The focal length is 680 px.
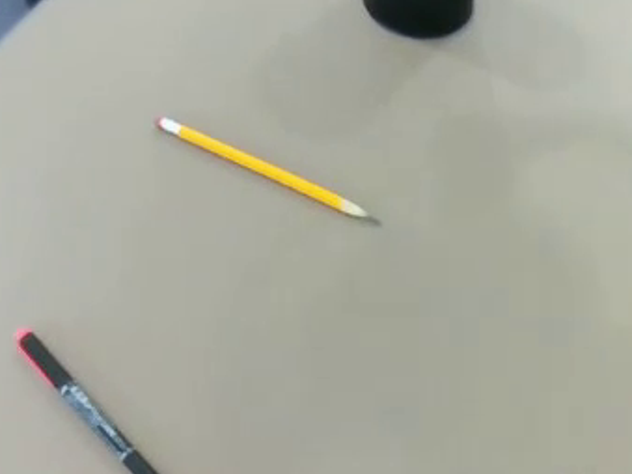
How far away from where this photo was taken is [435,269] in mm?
395

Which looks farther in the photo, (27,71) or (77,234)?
(27,71)

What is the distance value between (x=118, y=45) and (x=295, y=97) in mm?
142

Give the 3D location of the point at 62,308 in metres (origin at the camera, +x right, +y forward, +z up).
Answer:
(-0.154, 0.389, -0.040)

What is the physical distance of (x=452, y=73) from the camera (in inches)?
17.98

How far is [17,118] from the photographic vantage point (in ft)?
1.477

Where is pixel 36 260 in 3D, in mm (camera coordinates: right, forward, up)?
(-177, 403, -11)

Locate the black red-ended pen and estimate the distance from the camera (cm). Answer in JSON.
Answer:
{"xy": [97, 417], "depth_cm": 35.2}

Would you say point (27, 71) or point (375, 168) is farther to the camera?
point (27, 71)

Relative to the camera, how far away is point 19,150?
17.26 inches

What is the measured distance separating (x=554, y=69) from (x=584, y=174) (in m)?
0.088

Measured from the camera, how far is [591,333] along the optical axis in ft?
1.235

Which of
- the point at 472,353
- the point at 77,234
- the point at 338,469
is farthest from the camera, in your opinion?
the point at 77,234

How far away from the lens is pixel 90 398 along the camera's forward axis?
366mm

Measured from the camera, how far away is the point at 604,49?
469 mm

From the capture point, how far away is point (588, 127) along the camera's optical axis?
1.439 feet

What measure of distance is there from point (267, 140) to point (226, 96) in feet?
0.155

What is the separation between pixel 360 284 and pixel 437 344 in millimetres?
56
